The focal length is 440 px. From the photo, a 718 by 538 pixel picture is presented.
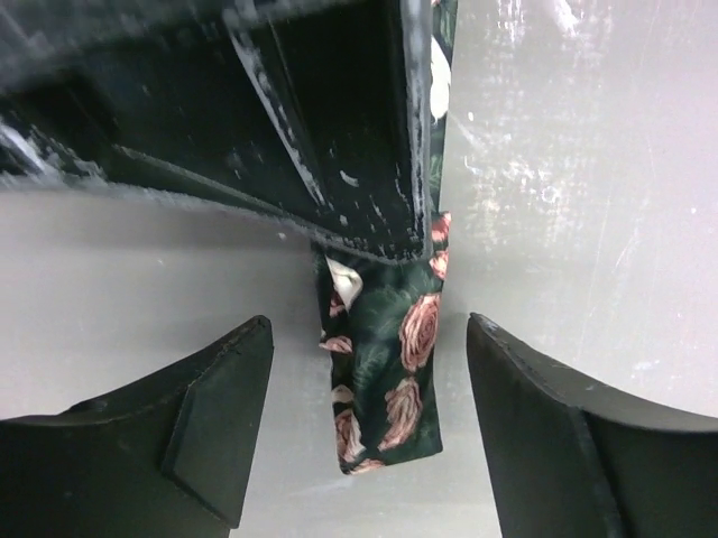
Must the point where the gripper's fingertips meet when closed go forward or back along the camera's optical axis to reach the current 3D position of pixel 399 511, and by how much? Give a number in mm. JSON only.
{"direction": "forward", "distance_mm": 29}

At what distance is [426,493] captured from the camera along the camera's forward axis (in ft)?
0.577

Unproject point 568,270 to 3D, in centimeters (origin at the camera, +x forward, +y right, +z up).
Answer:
(15.1, 7.0, 0.0)

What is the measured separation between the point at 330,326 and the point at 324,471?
0.077m

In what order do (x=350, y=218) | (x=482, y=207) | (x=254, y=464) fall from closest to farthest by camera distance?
(x=350, y=218) < (x=482, y=207) < (x=254, y=464)

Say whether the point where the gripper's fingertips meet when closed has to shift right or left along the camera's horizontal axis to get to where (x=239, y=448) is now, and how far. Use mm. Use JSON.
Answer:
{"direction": "left", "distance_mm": 34}

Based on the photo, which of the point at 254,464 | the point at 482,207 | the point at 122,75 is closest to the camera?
the point at 122,75

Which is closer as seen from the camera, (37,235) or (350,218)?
(350,218)

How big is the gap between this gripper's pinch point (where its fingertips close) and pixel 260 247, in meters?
0.045

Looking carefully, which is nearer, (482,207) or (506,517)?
(506,517)

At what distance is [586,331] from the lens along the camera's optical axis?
0.157 metres

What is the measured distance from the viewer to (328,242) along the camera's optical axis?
4.14 inches

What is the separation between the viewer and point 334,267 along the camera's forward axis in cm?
11.8

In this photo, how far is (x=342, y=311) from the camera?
0.123m

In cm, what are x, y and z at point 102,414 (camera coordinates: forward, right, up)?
(6.9, -4.2, -2.3)

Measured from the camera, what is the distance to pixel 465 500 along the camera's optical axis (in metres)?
0.177

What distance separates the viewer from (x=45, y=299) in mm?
156

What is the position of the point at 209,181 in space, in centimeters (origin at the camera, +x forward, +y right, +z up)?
(8.6, -3.0, 1.7)

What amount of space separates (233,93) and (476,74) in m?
0.090

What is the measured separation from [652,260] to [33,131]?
172 millimetres

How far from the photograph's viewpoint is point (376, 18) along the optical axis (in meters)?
0.063

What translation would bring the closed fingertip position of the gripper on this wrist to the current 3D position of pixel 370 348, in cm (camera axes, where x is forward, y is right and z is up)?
(-2.8, 0.1, -0.2)

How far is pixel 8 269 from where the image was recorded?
15.3 cm

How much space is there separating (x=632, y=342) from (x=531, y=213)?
6.3cm

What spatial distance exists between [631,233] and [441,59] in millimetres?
86

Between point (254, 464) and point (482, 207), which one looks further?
point (254, 464)

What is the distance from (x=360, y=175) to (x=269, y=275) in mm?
73
